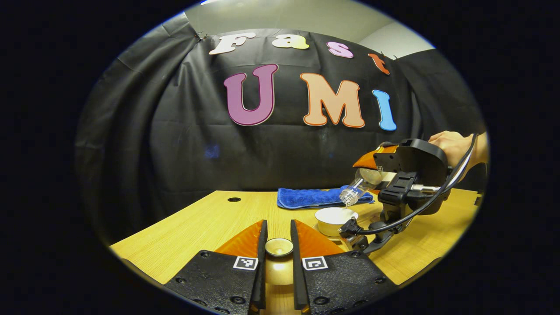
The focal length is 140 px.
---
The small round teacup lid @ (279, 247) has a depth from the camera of 10 centimetres.
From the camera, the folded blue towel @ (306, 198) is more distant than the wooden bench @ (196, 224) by 14 centimetres.
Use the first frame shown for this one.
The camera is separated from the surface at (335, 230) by 21 centimetres.
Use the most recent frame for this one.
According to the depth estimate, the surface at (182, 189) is 55 centimetres from the camera.
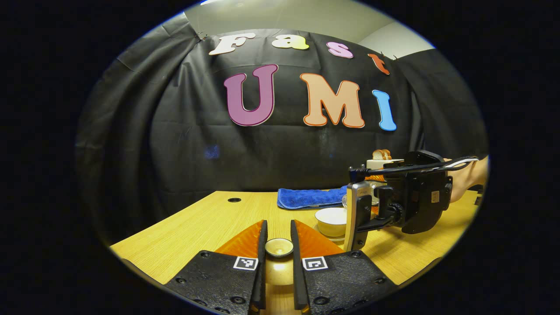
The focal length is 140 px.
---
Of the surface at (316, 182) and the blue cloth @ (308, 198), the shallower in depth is the blue cloth @ (308, 198).
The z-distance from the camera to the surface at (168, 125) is 51 centimetres.
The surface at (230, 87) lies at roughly 57 centimetres from the camera.
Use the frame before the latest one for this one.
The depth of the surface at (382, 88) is 60 centimetres.
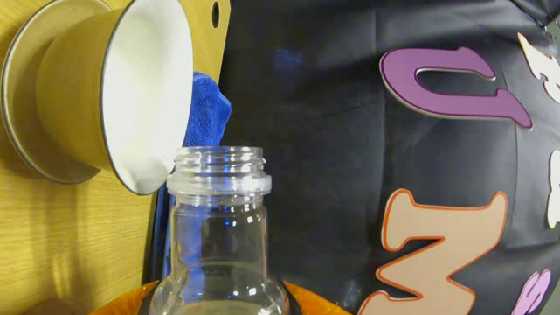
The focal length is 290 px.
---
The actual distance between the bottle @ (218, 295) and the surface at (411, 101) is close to 59 centimetres.
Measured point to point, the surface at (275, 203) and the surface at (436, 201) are 38 centimetres apart.
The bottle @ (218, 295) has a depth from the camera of 9 centimetres.
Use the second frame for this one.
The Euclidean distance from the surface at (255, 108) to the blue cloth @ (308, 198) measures 47 centimetres.
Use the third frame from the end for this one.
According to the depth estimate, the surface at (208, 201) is 47 centimetres from the camera.
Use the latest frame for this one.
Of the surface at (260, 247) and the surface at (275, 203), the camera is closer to the surface at (260, 247).
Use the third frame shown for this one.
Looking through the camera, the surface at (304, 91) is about 62 centimetres away.
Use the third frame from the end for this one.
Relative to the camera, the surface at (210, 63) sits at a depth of 56 centimetres.
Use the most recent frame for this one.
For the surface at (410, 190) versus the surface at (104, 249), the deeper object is the surface at (410, 190).
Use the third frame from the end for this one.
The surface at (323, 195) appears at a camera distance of 44 centimetres.
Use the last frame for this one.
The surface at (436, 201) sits 57 centimetres from the camera.
